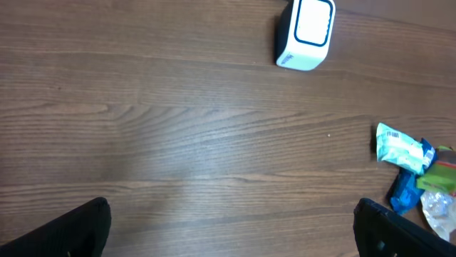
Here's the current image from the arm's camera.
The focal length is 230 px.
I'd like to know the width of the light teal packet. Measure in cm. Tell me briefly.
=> Maybe 6.9 cm.
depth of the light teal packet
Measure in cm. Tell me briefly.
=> Roughly 49.2 cm from the viewpoint.
